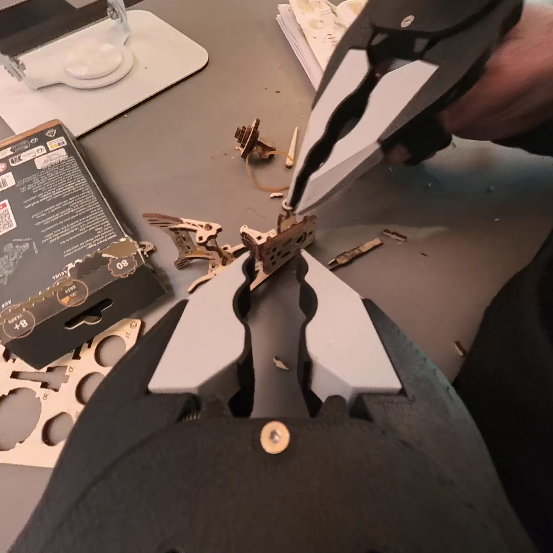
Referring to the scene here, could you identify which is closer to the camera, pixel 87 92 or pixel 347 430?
pixel 347 430

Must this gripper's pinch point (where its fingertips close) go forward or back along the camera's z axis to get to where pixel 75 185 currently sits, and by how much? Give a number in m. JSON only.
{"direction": "forward", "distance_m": 0.032}

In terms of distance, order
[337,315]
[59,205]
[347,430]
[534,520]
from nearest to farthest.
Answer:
[347,430] < [337,315] < [534,520] < [59,205]

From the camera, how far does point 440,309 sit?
175 millimetres

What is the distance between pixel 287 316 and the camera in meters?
0.17

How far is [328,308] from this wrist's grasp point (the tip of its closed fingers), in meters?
0.07

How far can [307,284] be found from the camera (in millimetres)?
102

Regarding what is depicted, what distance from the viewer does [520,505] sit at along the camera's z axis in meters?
0.11

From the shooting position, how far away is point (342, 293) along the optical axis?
3.80 inches

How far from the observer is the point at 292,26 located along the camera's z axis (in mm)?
294

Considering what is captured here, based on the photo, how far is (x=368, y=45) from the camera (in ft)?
0.47

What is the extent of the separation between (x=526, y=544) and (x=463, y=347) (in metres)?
0.15

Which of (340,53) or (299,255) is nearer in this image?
(299,255)

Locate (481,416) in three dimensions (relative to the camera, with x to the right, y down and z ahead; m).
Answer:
(0.121, 0.083, 0.137)

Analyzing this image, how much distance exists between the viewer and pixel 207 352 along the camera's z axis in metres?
0.07

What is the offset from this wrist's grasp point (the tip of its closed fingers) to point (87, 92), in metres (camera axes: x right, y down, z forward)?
(-0.209, -0.188, 0.105)

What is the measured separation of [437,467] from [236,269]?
0.09 m

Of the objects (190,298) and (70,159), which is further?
(70,159)

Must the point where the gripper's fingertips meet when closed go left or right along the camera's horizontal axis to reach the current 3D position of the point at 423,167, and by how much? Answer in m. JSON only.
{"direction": "right", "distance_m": 0.142}

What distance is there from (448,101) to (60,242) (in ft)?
0.83

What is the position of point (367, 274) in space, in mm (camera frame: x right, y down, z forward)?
(73, -2, 185)

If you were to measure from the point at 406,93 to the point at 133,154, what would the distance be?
0.24 metres

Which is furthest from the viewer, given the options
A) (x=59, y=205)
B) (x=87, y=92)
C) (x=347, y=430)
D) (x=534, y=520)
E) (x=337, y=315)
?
(x=87, y=92)

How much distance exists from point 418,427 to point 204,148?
0.27m

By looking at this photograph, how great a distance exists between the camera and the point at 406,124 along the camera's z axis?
123mm

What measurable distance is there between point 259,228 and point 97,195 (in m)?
0.13

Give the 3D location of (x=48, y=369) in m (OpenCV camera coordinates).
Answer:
(-0.156, 0.064, 0.159)
